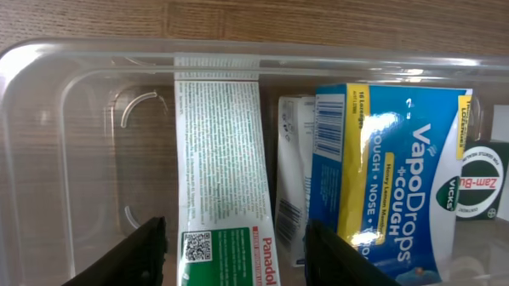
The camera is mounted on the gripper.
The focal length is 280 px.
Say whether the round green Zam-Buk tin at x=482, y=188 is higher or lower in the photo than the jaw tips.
Higher
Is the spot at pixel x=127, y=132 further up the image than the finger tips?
Yep
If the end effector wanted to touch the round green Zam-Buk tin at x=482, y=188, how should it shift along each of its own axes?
18.6 cm right / 5.7 cm down / 9.8 cm forward
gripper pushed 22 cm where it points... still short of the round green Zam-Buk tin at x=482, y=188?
Nope
